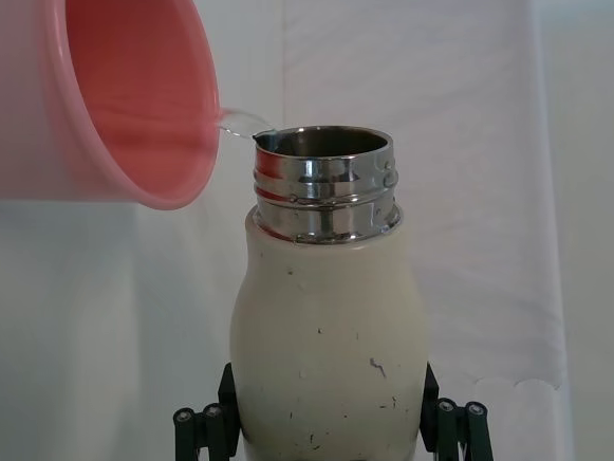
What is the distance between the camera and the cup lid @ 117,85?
13.8 cm.

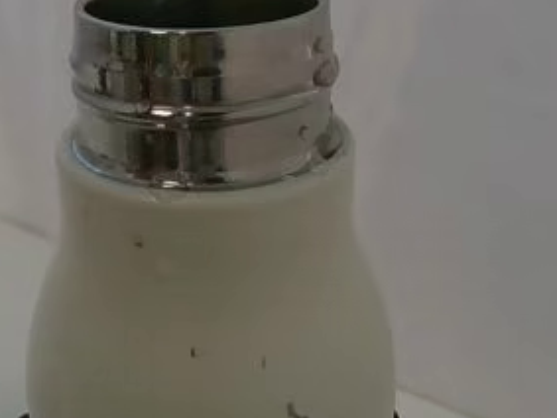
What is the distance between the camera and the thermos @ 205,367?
11.9 cm.

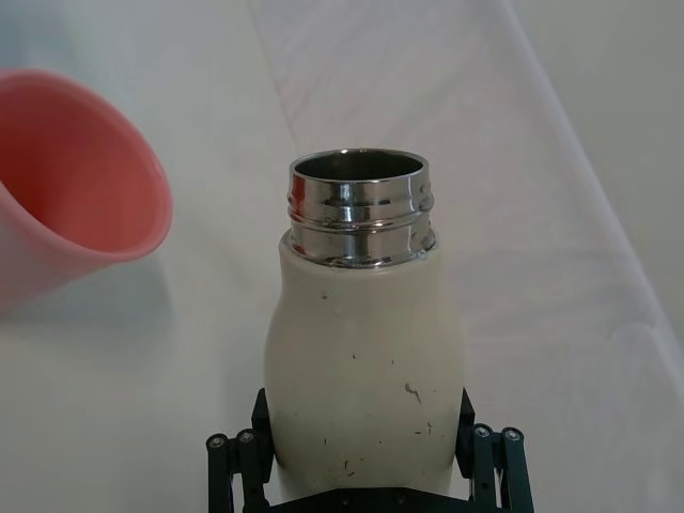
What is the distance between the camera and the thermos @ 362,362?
12.0 cm.

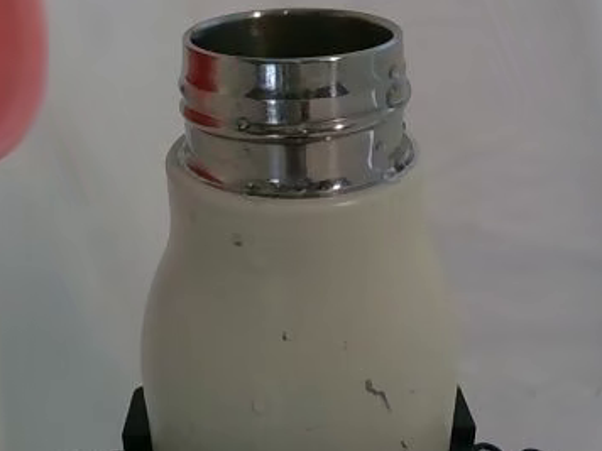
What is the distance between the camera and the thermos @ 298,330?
12.0 cm.

